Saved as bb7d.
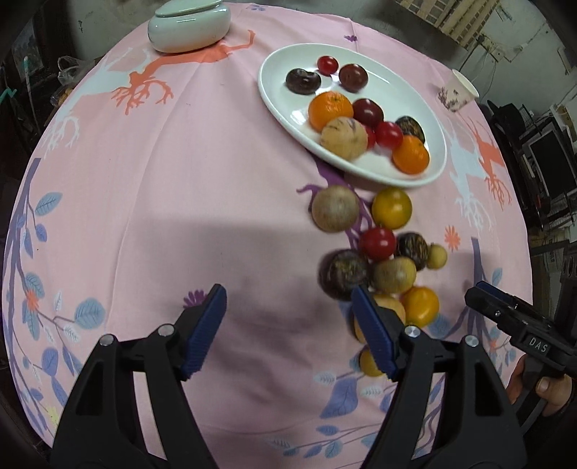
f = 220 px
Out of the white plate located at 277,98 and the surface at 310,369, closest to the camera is the surface at 310,369.
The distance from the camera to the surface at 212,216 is 7 inches.
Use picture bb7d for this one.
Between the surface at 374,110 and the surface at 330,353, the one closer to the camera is the surface at 330,353.
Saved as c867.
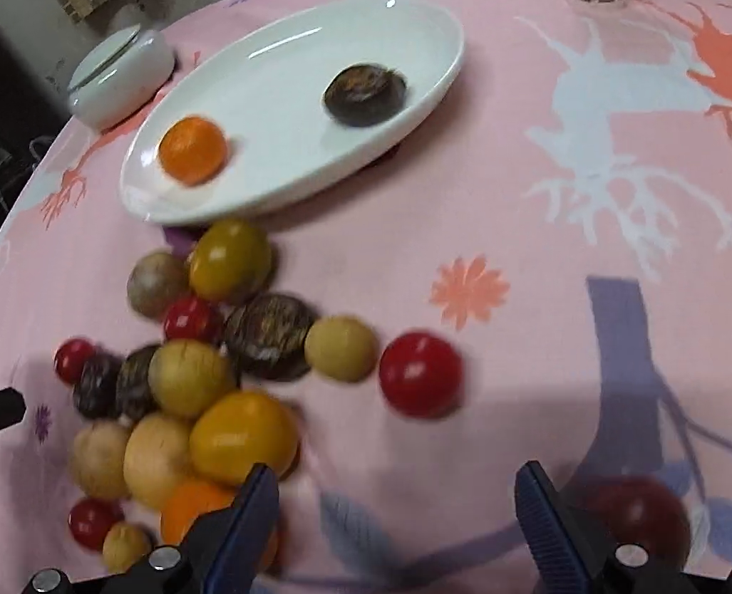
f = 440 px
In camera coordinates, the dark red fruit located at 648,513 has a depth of 4 inches.
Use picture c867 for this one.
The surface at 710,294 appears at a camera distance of 6 inches.
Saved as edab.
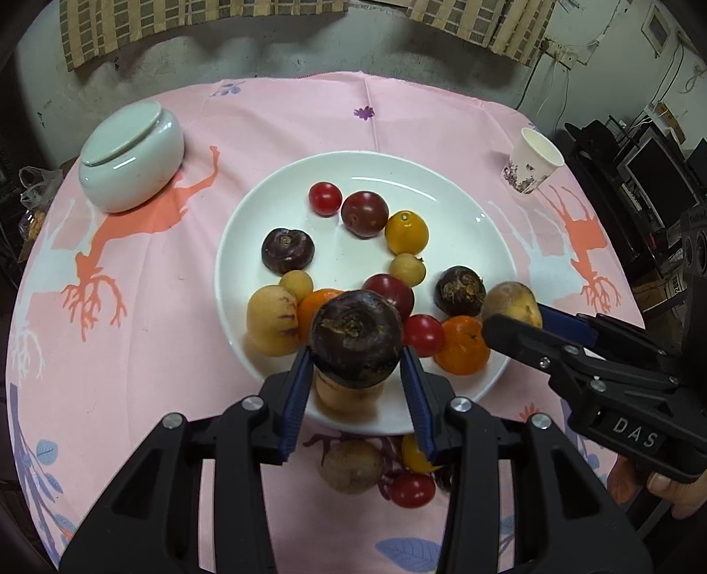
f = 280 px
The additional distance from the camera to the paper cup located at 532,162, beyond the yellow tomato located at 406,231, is 2 inches.
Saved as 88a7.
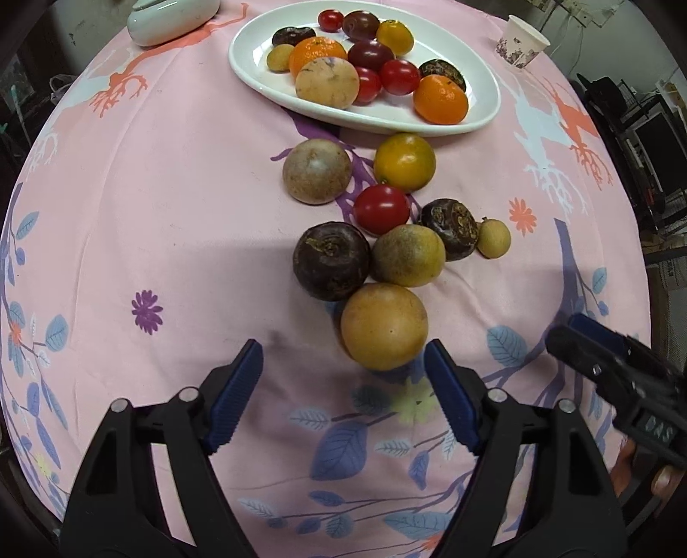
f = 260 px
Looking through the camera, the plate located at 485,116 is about 6 inches away.
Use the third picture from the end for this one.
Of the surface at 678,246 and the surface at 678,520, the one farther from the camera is the surface at 678,246.
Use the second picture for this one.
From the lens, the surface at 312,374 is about 7 inches away.
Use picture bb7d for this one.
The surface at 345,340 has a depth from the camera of 7 inches.
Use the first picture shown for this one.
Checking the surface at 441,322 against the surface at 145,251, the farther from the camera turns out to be the surface at 441,322.
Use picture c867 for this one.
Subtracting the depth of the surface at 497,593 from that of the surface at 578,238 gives 2 inches.
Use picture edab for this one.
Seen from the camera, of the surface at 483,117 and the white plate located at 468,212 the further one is the surface at 483,117.
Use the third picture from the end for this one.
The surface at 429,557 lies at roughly 5 inches from the camera.
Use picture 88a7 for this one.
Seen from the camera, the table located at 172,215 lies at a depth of 6 inches.
